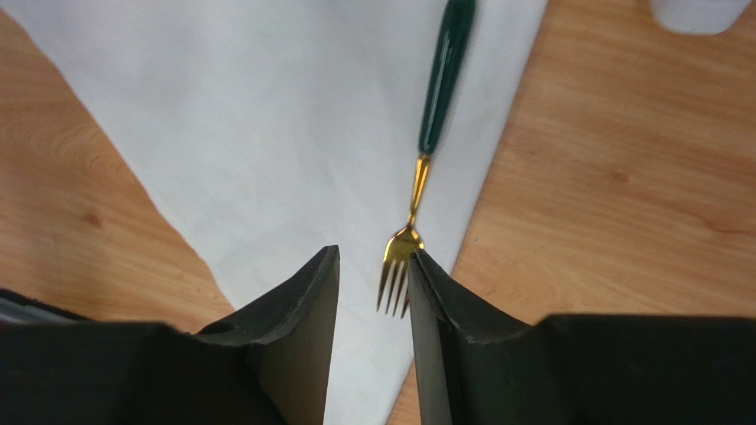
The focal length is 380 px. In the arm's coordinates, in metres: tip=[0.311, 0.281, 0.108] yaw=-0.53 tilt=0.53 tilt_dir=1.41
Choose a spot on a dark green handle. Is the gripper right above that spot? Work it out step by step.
Dark green handle: pixel (460, 30)
Spot straight below the gripper: (404, 182)
Error right in the picture ≈ 0.028 m
Error up in the picture ≈ 0.083 m
Picture right, in the arm's axes = (cos(yaw), sin(yaw)) = (cos(-0.53), sin(-0.53)) = (0.863, -0.506)
Picture up, in the arm's axes = (-sin(yaw), cos(yaw)) = (0.506, 0.863)
Move = error right × picture right + error up × picture up = 0.028 × (0.863, -0.506) + 0.083 × (0.506, 0.863) = (0.066, 0.057) m
Goal = tip + move = (0.311, 0.281) + (0.066, 0.057) = (0.377, 0.338) m
Distance to move = √(0.066² + 0.057²) = 0.087 m
Lined up (within 0.02 m)? 0.087 ≥ 0.02, so no
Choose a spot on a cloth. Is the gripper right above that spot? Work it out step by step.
Cloth: pixel (253, 98)
Spot straight below the gripper: (404, 182)
Error right in the picture ≈ -0.094 m
Error up in the picture ≈ 0.049 m
Picture right, in the arm's axes = (cos(yaw), sin(yaw)) = (cos(-0.53), sin(-0.53)) = (0.863, -0.506)
Picture up, in the arm's axes = (-sin(yaw), cos(yaw)) = (0.506, 0.863)
Move = error right × picture right + error up × picture up = -0.094 × (0.863, -0.506) + 0.049 × (0.506, 0.863) = (-0.056, 0.090) m
Goal = tip + move = (0.311, 0.281) + (-0.056, 0.090) = (0.255, 0.371) m
Distance to move = √((-0.056)² + 0.090²) = 0.106 m
Lined up (within 0.02 m)? 0.106 ≥ 0.02, so no
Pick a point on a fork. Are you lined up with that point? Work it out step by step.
Fork: pixel (405, 241)
Spot straight below the gripper: (404, 182)
Error right in the picture ≈ 0.001 m
Error up in the picture ≈ -0.040 m
Picture right, in the arm's axes = (cos(yaw), sin(yaw)) = (cos(-0.53), sin(-0.53)) = (0.863, -0.506)
Picture up, in the arm's axes = (-sin(yaw), cos(yaw)) = (0.506, 0.863)
Move = error right × picture right + error up × picture up = 0.001 × (0.863, -0.506) + (-0.040) × (0.506, 0.863) = (-0.019, -0.035) m
Goal = tip + move = (0.311, 0.281) + (-0.019, -0.035) = (0.292, 0.246) m
Distance to move = √((-0.019)² + (-0.035)²) = 0.040 m
Lined up (within 0.02 m)? 0.040 ≥ 0.02, so no
